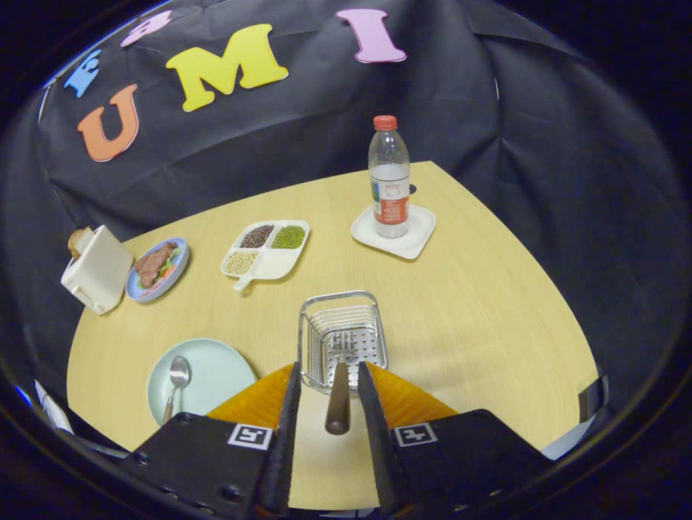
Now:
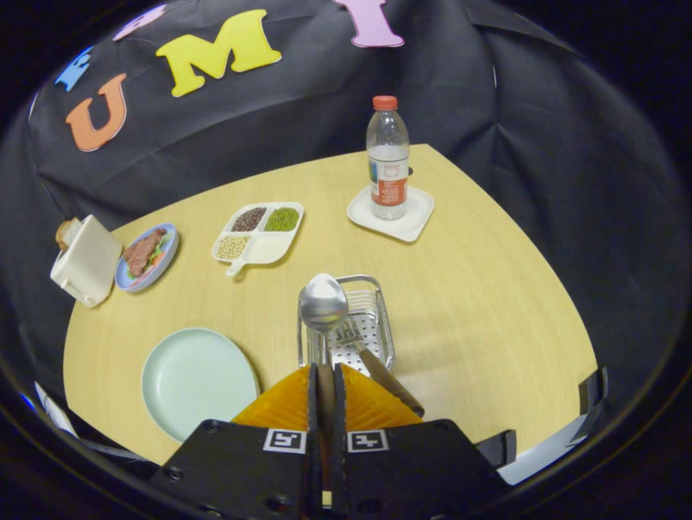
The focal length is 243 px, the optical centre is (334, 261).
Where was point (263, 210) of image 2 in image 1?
[271, 228]
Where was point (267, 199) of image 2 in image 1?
[275, 217]
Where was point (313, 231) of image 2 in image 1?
[318, 249]
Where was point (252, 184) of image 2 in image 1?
[260, 202]
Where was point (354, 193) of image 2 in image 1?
[358, 212]
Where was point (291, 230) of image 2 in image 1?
[297, 247]
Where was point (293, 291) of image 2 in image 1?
[297, 306]
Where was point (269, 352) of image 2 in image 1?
[273, 363]
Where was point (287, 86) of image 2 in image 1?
[295, 103]
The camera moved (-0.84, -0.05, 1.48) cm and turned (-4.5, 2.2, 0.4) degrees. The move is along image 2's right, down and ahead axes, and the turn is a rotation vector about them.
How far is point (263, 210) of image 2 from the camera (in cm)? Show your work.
Same point in image 1: (271, 228)
Lens distortion: too large to triangulate
Estimated depth ≈ 46.2 cm
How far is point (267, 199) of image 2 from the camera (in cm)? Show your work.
Same point in image 1: (275, 217)
Lens distortion: too large to triangulate
Estimated depth ≈ 51.5 cm
